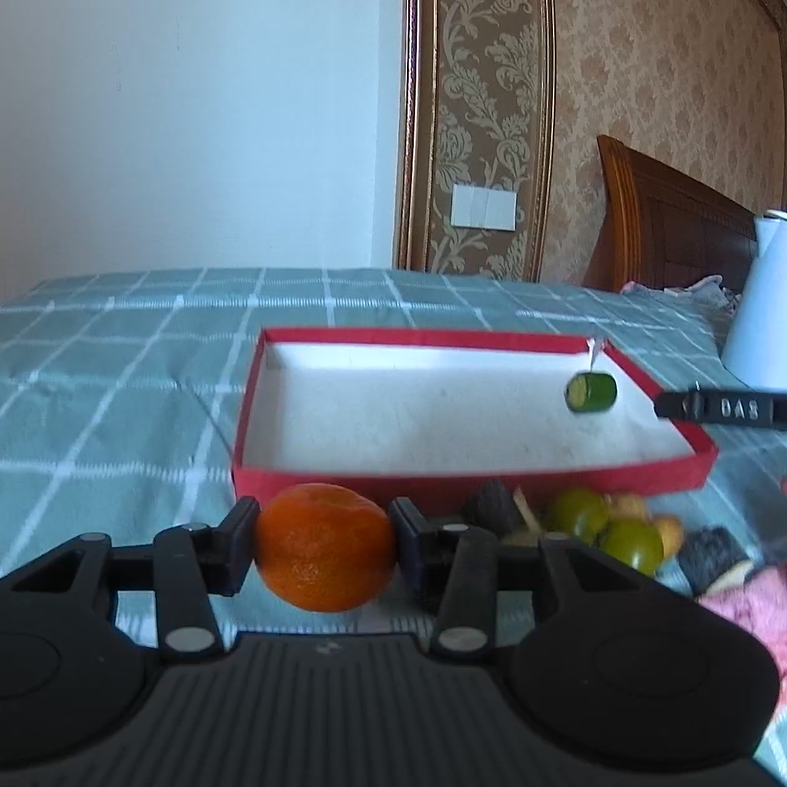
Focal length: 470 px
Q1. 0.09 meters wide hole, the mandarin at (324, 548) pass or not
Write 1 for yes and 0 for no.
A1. 1

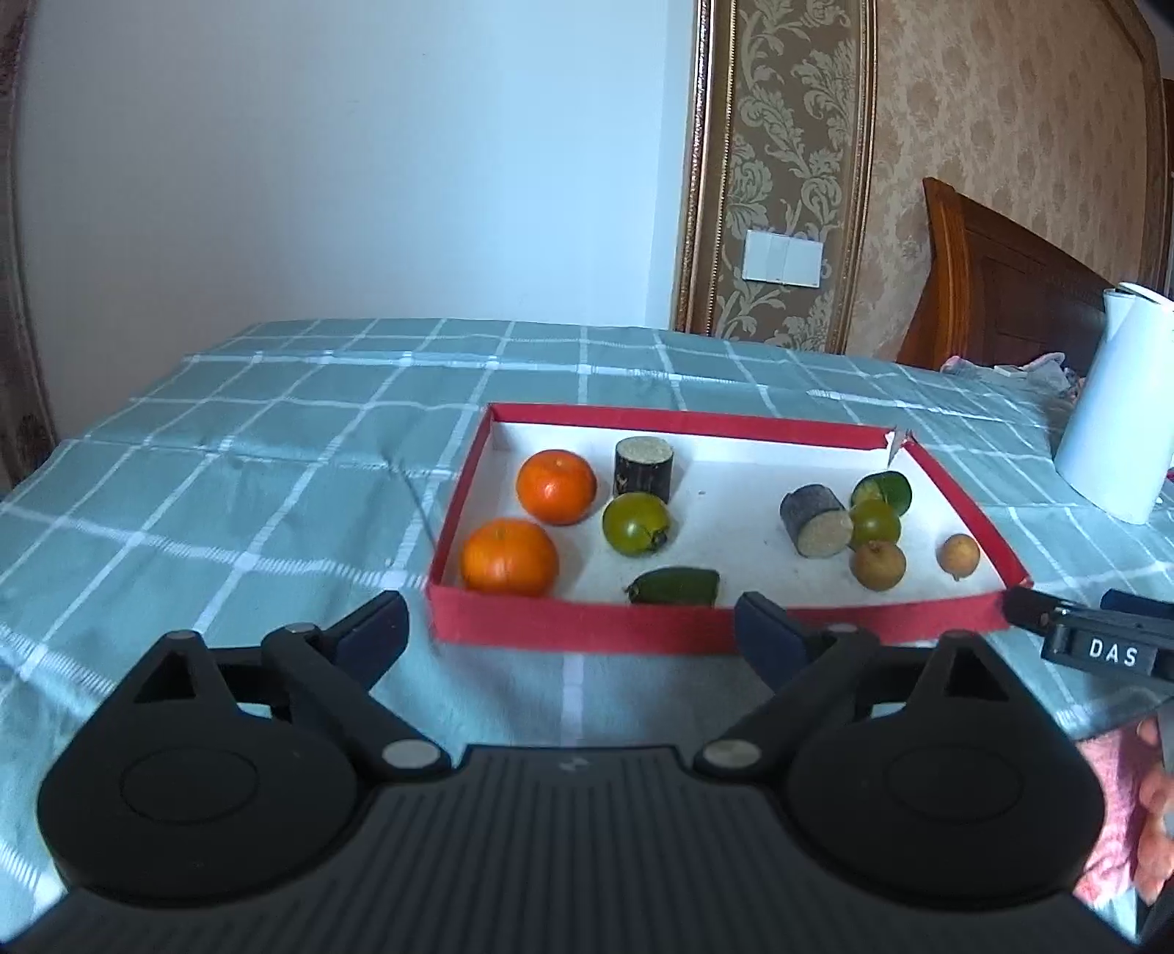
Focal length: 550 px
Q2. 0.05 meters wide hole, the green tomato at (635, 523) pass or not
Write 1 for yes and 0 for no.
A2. 1

